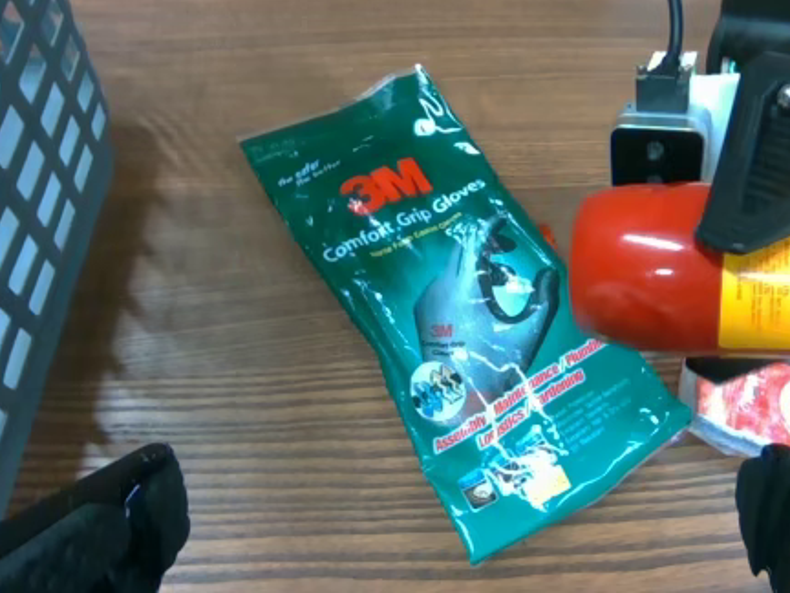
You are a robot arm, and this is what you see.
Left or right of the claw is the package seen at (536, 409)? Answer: Right
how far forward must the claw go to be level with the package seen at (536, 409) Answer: Around 177 millimeters
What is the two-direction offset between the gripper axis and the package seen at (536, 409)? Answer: Right by 35 millimeters and down by 133 millimeters
